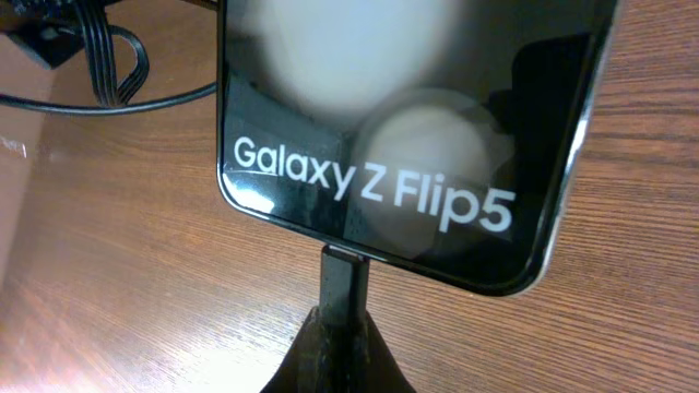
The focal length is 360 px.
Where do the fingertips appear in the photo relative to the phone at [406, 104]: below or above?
below
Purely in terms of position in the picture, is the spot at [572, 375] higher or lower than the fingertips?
lower
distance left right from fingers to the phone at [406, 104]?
right by 1.1 centimeters
